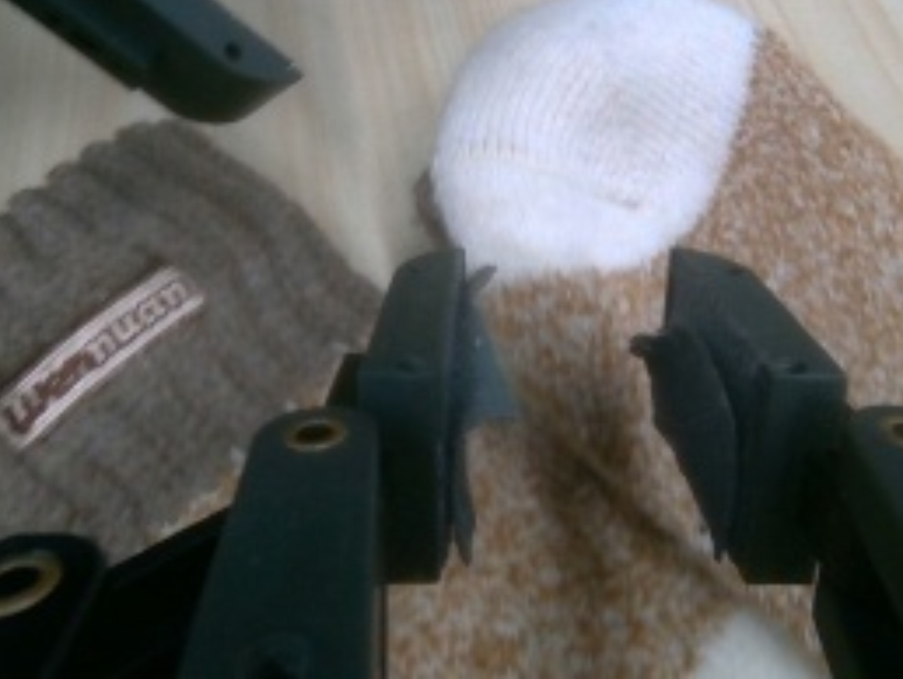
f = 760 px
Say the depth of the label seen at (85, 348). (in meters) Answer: 0.139 meters
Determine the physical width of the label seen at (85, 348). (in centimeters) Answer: 1.1 centimeters
